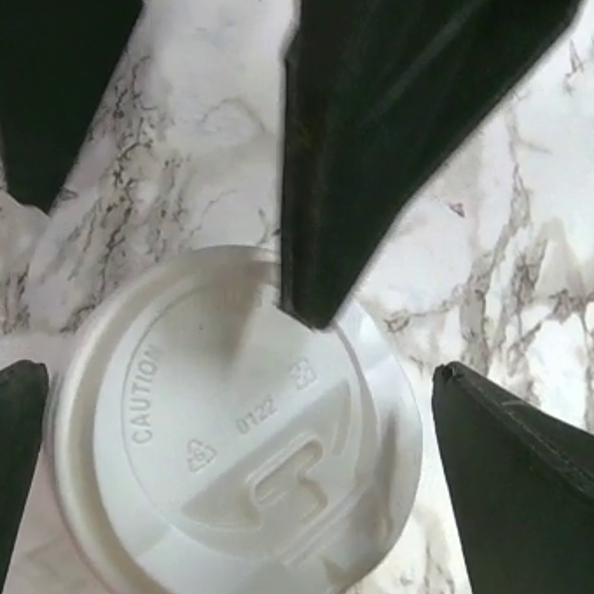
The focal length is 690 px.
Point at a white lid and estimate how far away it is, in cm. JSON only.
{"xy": [236, 446], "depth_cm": 14.8}
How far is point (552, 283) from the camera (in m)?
0.347
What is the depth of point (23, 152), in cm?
17.2
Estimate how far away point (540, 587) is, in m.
0.094
